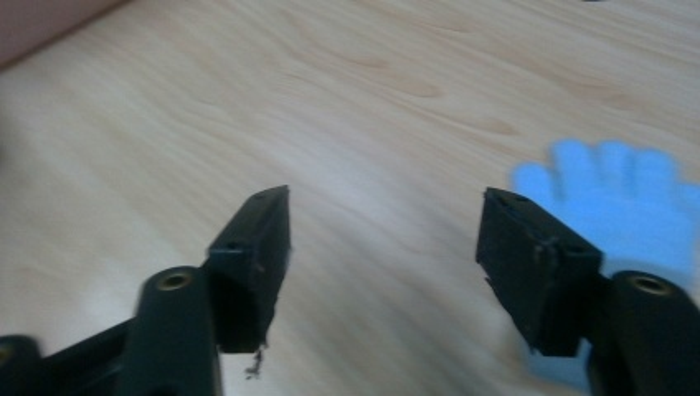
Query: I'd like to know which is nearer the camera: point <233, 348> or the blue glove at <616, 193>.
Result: point <233, 348>
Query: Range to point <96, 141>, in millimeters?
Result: roughly 214mm
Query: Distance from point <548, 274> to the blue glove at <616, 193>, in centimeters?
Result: roughly 13.8cm
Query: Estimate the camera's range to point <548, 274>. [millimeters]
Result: roughly 69mm
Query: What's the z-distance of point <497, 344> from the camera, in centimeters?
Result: roughly 15.1cm
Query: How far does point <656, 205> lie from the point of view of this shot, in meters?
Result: roughly 0.167m
